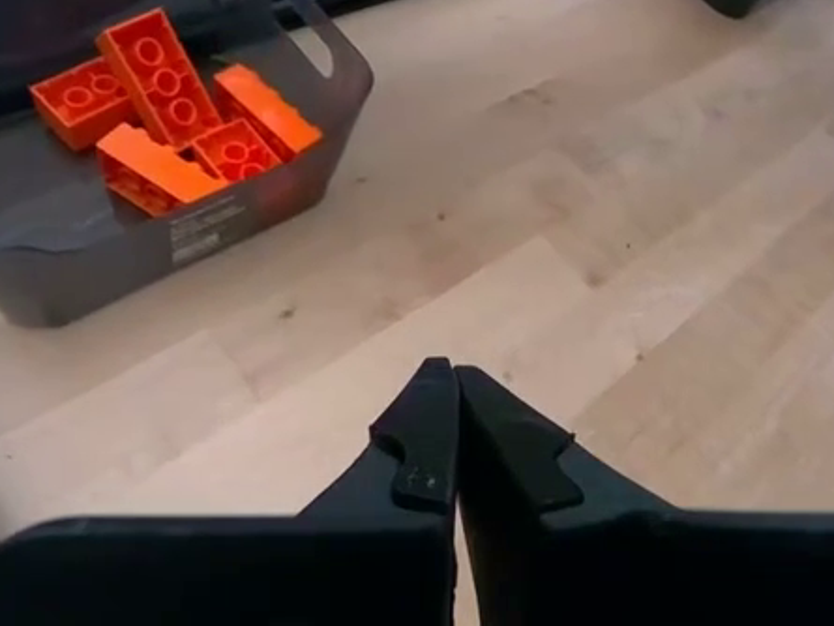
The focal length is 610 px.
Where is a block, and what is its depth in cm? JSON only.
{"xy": [141, 47], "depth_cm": 30.5}
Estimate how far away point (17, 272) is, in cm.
23.3
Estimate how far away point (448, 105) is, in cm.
40.8
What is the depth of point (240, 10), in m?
0.35
